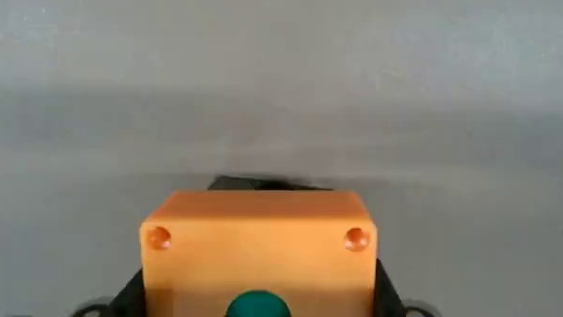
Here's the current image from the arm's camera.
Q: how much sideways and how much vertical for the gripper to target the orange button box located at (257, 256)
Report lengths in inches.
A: left by 0.0 inches; up by 0.8 inches
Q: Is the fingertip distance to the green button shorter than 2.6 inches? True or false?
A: true
